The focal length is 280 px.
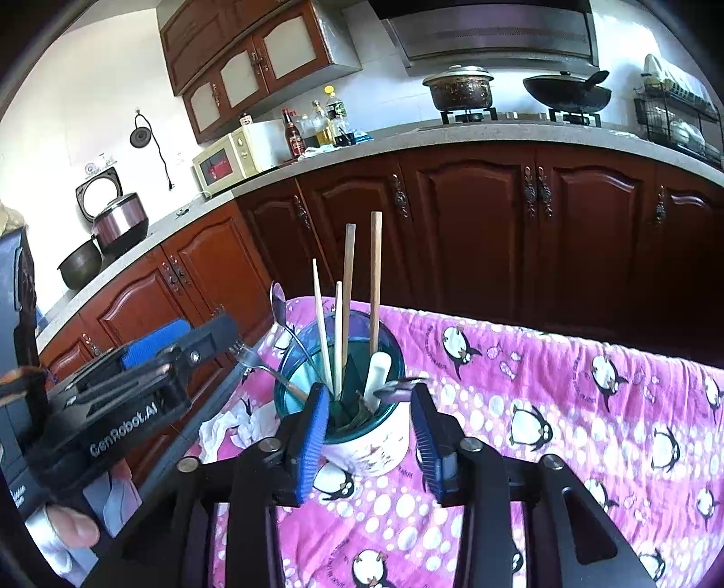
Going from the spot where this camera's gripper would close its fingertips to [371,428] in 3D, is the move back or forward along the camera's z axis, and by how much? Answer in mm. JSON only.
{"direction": "forward", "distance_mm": 65}

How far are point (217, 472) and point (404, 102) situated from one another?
4.702 feet

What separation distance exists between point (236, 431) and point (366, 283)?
33.13 inches

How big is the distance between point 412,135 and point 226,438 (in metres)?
0.809

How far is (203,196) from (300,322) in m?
1.494

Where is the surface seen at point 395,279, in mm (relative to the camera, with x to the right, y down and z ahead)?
(112, -156, 1026)

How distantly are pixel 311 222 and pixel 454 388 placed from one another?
88.7 cm

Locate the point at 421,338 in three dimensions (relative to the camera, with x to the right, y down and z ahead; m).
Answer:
(0.072, 0.021, 0.352)

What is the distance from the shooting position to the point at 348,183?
83.9cm

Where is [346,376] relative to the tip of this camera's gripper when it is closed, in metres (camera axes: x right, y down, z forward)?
(-0.019, 0.018, 0.147)

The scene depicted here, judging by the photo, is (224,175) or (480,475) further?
(224,175)

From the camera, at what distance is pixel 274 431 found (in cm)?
32.0

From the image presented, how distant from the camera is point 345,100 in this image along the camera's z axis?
3.558 feet

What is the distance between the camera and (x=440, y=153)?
65.1cm

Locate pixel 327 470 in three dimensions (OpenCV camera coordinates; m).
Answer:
(-0.042, 0.167, 0.280)

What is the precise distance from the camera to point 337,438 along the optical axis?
193 mm

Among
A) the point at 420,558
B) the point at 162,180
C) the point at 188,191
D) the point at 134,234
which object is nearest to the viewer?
the point at 420,558

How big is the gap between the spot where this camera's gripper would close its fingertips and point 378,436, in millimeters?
91

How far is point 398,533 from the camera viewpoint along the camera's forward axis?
0.207 meters

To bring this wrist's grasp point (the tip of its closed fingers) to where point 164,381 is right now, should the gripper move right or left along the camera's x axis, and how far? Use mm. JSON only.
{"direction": "left", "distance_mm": 72}

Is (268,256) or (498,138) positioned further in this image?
(268,256)

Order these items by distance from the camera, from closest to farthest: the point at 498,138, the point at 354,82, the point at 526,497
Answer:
the point at 526,497
the point at 498,138
the point at 354,82

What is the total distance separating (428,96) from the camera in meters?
0.933

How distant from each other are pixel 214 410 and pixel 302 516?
3.595 ft

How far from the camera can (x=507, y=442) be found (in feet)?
0.811

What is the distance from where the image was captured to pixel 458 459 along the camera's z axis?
0.079 m

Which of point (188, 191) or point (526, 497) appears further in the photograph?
point (188, 191)
